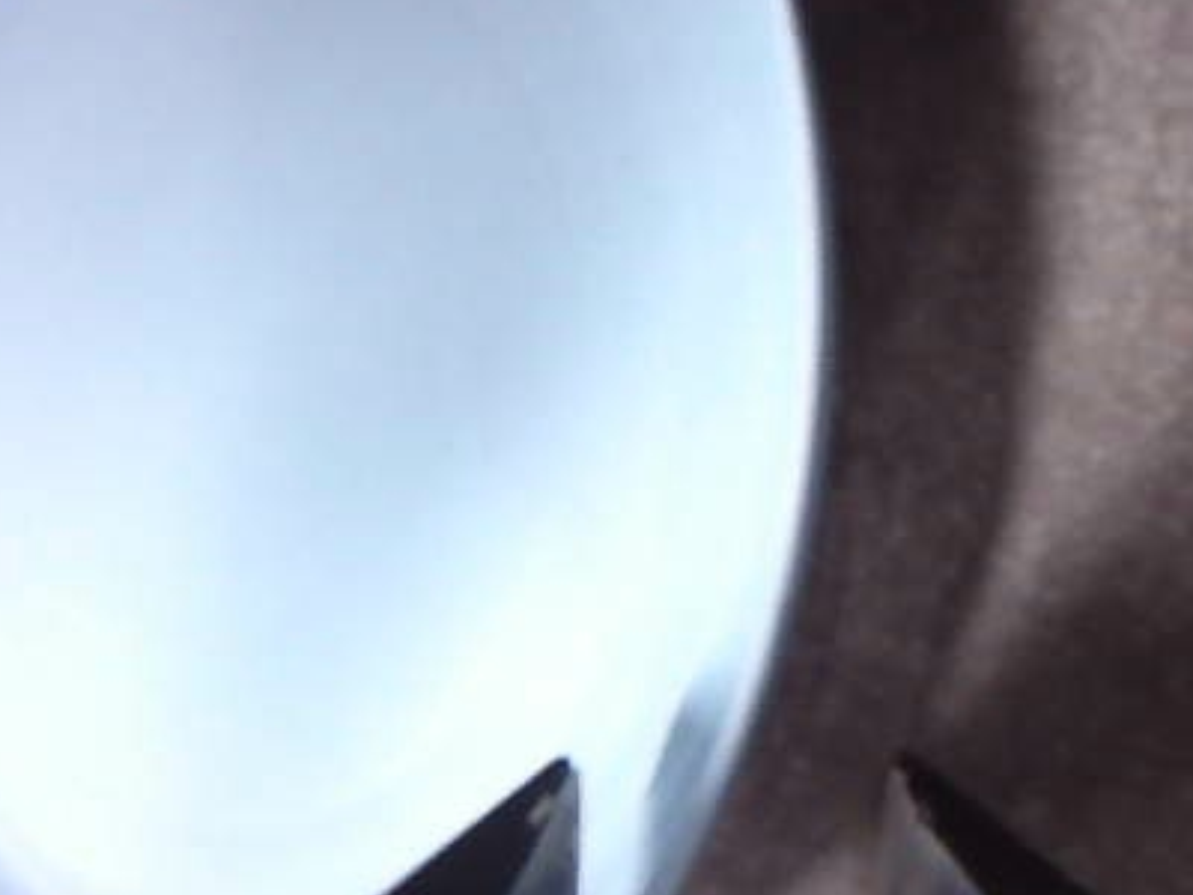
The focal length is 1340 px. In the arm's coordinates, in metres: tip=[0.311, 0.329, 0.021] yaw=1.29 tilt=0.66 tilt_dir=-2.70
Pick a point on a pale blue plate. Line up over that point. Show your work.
Pale blue plate: at (272, 362)
Spot straight below the gripper: (738, 792)
Gap right in the image ≈ -0.060 m
Gap up in the image ≈ 0.048 m
Image right, in the arm's axes = (cos(yaw), sin(yaw)) = (cos(1.29), sin(1.29)) = (0.277, 0.961)
Image up, in the arm's axes = (-sin(yaw), cos(yaw)) = (-0.961, 0.277)
Move = gap right × image right + gap up × image up = -0.060 × (0.277, 0.961) + 0.048 × (-0.961, 0.277) = (-0.063, -0.044) m
Target = tip + move = (0.311, 0.329) + (-0.063, -0.044) = (0.248, 0.285) m
Length of the move = √((-0.063)² + (-0.044)²) = 0.077 m
Lined up already (within 0.02 m)? 0.077 ≥ 0.02, so no
